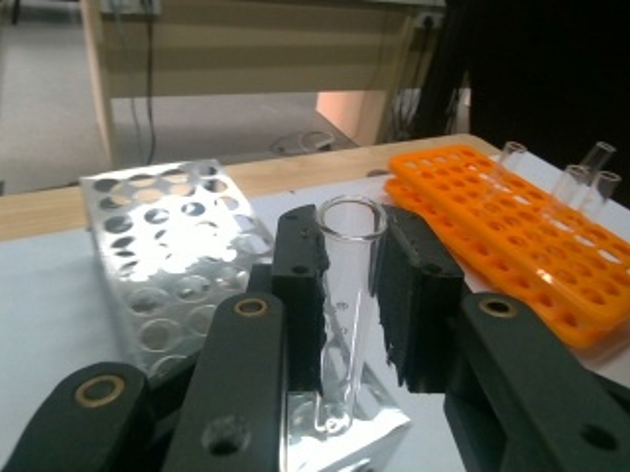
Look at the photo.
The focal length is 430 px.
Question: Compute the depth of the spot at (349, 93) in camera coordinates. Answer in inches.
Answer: 79

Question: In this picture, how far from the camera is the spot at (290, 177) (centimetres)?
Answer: 51

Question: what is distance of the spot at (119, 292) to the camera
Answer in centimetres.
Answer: 22

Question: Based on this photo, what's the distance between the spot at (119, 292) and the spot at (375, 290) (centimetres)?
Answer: 16

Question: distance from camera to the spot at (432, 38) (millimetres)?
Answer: 1704

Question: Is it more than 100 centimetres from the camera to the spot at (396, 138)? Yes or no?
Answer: Yes

